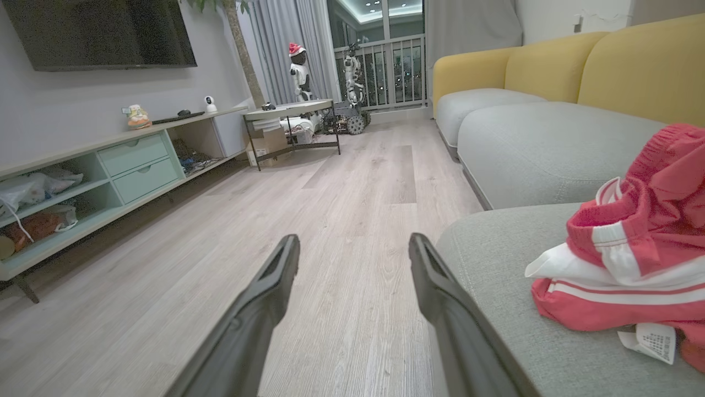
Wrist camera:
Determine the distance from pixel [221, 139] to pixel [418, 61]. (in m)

2.67 m

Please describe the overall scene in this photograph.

The photograph shows a living room with a pale wood-look floor, viewed from between two dark gripper fingers. A sofa with grey seats and yellow backrests stands on the right with folded red and white fabric on it, while a low cabinet and a wall-mounted screen are on the left. In the background are a small table, robot-like machines, curtains and a glazed opening with a railing.

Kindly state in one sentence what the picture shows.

The picture shows a gripper's view of a living room, with a sofa on one side, a low cabinet on the other, and robot-like machines near the far end.

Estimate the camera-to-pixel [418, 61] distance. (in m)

3.52 m

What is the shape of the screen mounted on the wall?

Rectangular.

